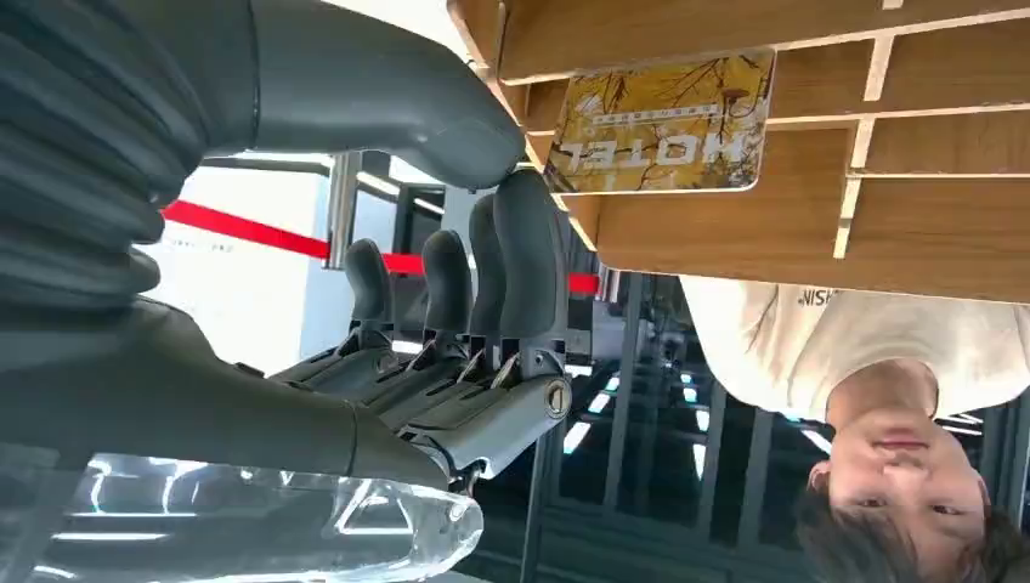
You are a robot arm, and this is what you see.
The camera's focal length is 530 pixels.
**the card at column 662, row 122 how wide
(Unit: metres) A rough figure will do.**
That'd be about 0.05 m.

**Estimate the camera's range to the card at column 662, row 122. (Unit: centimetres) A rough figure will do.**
The camera is 13 cm from the card at column 662, row 122.

